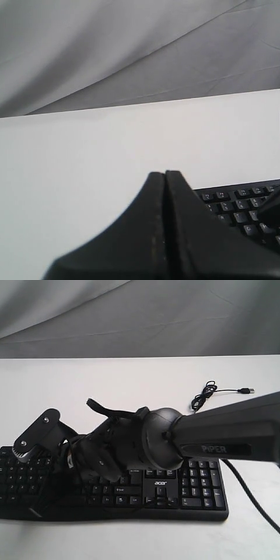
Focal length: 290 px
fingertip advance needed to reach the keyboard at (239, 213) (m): 0.177
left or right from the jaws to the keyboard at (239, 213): right
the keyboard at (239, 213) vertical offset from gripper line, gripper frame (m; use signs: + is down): 0.140
